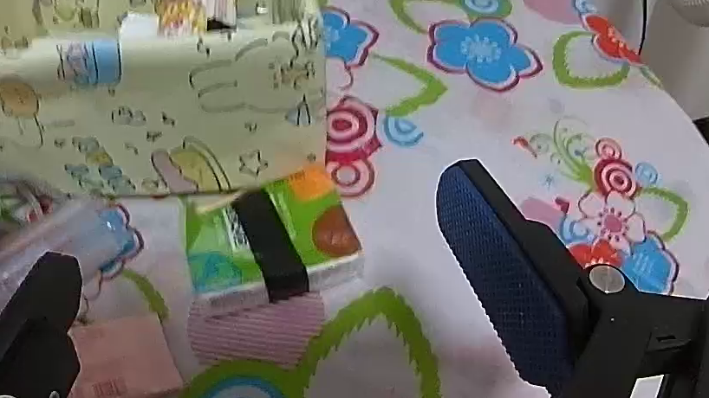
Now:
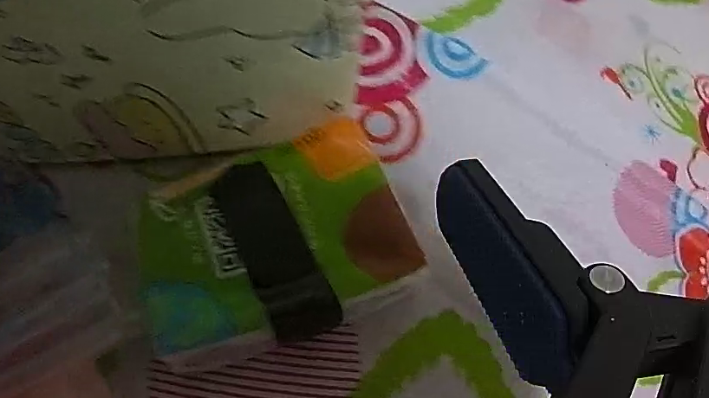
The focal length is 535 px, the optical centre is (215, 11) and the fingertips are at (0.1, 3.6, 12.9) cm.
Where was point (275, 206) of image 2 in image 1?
[270, 213]
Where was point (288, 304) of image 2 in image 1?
[276, 274]
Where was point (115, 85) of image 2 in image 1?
[177, 139]
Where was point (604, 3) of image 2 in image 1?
[528, 90]
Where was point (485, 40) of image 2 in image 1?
[426, 120]
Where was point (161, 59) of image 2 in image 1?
[206, 123]
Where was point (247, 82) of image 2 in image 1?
[256, 139]
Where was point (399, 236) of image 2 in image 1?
[346, 233]
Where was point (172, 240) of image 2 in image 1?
[206, 230]
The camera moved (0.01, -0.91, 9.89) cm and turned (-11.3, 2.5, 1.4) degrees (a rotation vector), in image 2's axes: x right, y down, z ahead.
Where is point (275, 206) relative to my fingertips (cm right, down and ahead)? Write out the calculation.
In image 1: (270, 213)
Lens distortion: small
Corrected for the turn = (270, 213) rotated by (11.3, -2.5, -1.4) degrees = (248, 98)
Disparity in y = 98 - 206 = -108 px
Pixels from centre = 98 - 11 = 87 px
Depth = (focal length × move down - pixels from centre × move ahead) / disparity = (535 × (-0.91) - 87 × 9.89) / (-108) = (-486.85 - 860.43) / (-108) = -1347.28 / (-108) = 12.5 cm
Right of the camera ≈ 1.5 cm
Down from the camera ≈ 4.8 cm
From the fingertips = (right, down, depth) - fingertips = (1.5, 4.8, 12.5) - (0.1, 3.6, 12.9) = (1.4, 1.2, -0.4) cm
Between the fingers? maybe
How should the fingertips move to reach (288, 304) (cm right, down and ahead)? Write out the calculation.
In image 1: (276, 274)
Lens distortion: noticeable, but triangulation still works here
Corrected for the turn = (276, 274) rotated by (11.3, -2.5, -1.4) degrees = (254, 151)
Disparity in y = 151 - 304 = -153 px
Pixels from centre = 151 - 11 = 140 px
Depth = (focal length × move down - pixels from centre × move ahead) / disparity = (535 × (-0.91) - 140 × 9.89) / (-153) = (-486.85 - 1384.6) / (-153) = -1871.45 / (-153) = 12.2 cm
Right of the camera ≈ 1.9 cm
Down from the camera ≈ 7.6 cm
From the fingertips = (right, down, depth) - fingertips = (1.9, 7.6, 12.2) - (0.1, 3.6, 12.9) = (1.8, 4.0, -0.7) cm
Between the fingers? no
